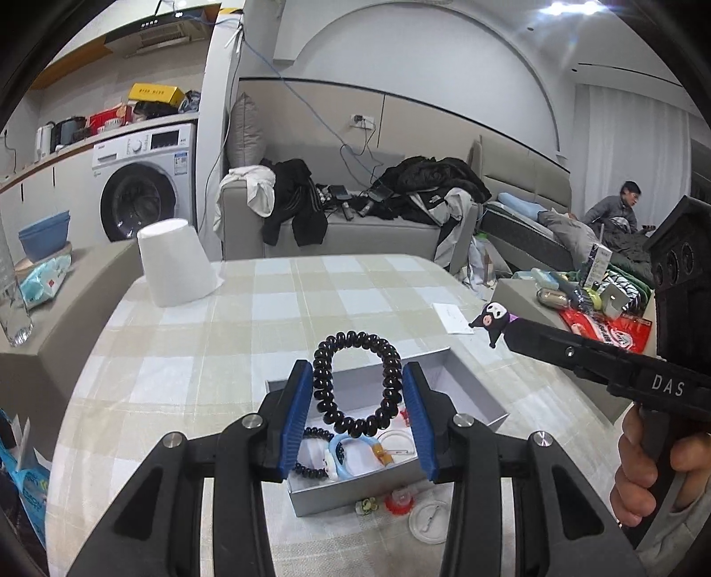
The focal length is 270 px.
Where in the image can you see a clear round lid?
(429, 519)

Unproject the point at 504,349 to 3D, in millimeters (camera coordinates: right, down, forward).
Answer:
(232, 72, 378)

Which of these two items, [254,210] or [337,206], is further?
[337,206]

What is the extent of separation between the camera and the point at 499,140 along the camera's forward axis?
1956 millimetres

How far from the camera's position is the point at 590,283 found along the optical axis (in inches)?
20.66

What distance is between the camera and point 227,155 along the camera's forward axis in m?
1.176

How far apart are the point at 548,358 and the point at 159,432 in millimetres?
313

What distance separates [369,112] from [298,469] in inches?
79.96

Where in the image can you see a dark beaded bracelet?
[311, 470]

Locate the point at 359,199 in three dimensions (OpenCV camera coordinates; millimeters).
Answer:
(23, -538, 1342)

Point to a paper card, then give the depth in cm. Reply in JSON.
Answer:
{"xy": [453, 317], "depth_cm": 44.2}

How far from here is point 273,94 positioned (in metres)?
1.321

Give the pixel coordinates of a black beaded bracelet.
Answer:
(355, 384)

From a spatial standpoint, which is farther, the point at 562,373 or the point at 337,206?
the point at 337,206

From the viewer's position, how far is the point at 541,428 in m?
0.246

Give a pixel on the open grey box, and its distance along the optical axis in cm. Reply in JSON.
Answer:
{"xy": [471, 390], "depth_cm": 23.6}

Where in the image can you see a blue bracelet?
(351,457)

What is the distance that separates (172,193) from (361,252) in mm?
959

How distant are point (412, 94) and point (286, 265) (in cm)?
190.4

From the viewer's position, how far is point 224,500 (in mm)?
45

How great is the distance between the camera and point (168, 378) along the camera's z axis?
25.1 cm

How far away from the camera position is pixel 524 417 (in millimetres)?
262

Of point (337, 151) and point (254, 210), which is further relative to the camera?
point (337, 151)
